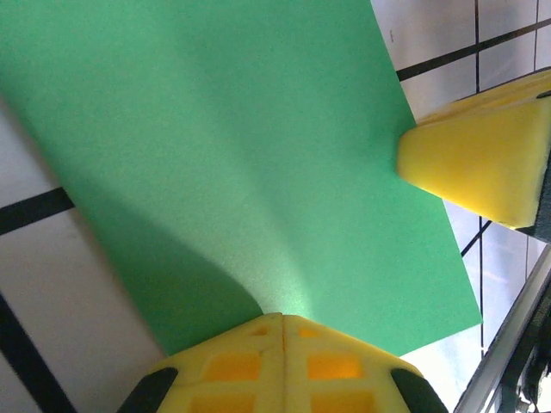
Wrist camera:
What's the camera's distance to the spot at [330, 89], in meters?
I'd estimate 0.095 metres.
What's the camera's distance to the spot at [355, 219], in meters?
I'd estimate 0.108 metres.
What's the camera's distance to the spot at [241, 171], in meters?
I'd estimate 0.081 metres.
What's the camera's distance to the spot at [526, 262], in meters?
I'd estimate 0.282 metres.
What's the camera's distance to the spot at [428, 186], in meters?
I'd estimate 0.103 metres.
